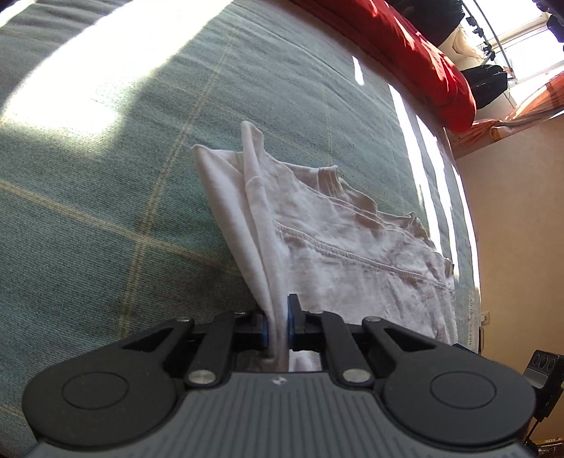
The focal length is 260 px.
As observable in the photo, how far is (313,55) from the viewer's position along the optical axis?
1.261ft

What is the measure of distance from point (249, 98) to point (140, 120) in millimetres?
124

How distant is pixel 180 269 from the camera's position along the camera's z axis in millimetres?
170

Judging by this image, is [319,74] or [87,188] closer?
[87,188]

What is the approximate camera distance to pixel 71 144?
139mm

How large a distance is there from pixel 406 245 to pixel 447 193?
0.397m

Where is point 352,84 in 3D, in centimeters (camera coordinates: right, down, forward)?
(14.1, -29.3, 43.1)

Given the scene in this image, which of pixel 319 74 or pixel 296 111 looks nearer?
pixel 296 111

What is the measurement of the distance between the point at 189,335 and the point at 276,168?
182mm

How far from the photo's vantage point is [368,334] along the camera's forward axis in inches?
3.42

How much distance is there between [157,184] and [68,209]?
6.9 centimetres

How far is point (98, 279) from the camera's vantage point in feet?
0.440

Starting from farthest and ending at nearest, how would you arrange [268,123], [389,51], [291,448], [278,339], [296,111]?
[389,51] → [296,111] → [268,123] → [278,339] → [291,448]

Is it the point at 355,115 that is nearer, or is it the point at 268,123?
the point at 268,123

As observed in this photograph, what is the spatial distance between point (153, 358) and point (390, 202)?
36.3cm

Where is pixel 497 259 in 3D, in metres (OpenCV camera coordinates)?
(1.426, 0.140, 1.282)

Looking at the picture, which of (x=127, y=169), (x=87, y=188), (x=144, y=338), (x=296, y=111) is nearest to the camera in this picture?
(x=144, y=338)

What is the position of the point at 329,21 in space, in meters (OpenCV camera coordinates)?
(0.130, -0.558, 0.501)

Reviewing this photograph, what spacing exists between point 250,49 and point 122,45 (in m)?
0.176

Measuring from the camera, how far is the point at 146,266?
157 millimetres

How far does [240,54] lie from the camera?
0.278 metres

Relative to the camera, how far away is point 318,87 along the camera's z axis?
35.2 centimetres

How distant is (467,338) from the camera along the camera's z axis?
0.481 metres
